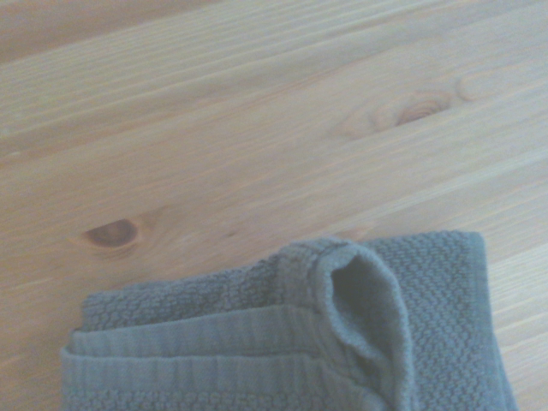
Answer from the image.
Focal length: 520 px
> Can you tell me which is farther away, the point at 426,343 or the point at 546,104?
The point at 546,104.
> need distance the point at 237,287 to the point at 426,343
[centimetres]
8.8 cm.
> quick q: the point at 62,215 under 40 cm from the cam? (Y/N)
Y.
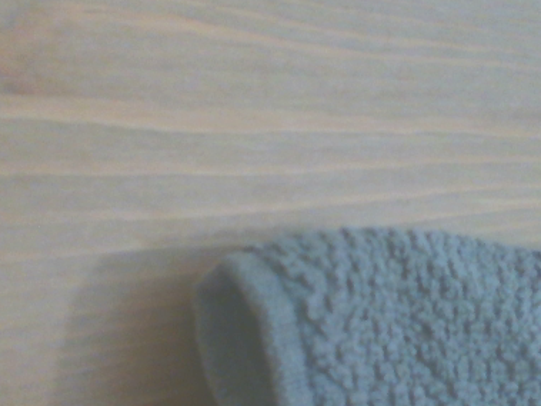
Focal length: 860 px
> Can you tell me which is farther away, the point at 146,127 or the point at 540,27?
The point at 540,27.
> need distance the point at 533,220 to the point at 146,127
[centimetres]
10.6 cm.
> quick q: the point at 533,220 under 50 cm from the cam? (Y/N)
Y.
